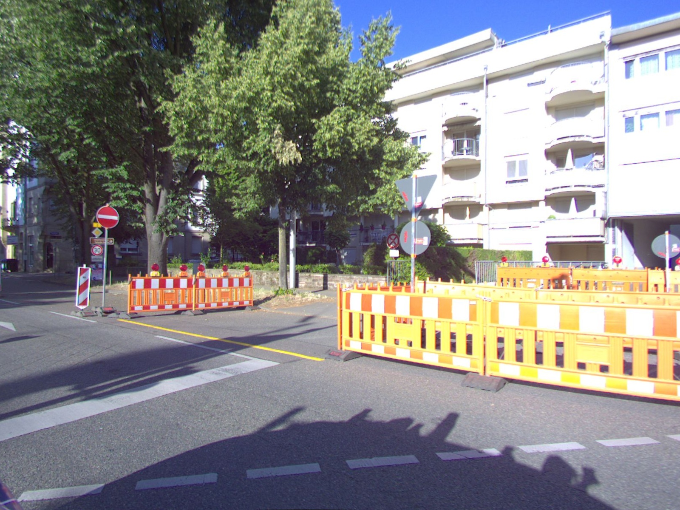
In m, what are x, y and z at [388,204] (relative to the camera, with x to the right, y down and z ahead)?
(1.48, -1.51, 13.22)

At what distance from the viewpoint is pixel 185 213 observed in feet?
67.1

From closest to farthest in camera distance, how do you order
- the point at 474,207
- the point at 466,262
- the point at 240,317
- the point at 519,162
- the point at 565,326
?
the point at 565,326, the point at 240,317, the point at 466,262, the point at 519,162, the point at 474,207

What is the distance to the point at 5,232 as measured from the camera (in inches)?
1831

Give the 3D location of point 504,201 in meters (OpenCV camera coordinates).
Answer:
(9.94, -3.19, 26.63)

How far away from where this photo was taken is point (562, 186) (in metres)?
23.8

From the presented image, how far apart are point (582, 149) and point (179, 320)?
953 inches

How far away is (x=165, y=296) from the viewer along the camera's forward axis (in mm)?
17097

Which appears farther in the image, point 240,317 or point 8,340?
point 240,317

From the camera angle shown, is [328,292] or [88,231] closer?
[328,292]

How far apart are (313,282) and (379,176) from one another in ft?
22.4

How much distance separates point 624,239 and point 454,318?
22.5m

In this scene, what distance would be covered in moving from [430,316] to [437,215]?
82.8 feet

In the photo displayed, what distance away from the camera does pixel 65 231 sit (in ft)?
110

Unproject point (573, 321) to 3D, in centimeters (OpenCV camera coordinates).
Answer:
(256, 71, 488)

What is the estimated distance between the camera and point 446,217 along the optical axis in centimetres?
2978

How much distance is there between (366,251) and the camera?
33708 mm

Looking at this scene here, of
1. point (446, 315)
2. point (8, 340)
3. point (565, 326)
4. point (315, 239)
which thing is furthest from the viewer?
point (315, 239)

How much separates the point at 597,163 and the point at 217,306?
22.7 metres

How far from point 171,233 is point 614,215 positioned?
22043 mm

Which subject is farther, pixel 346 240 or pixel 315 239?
pixel 315 239

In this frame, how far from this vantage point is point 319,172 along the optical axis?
13906mm

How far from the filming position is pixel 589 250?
27907 millimetres
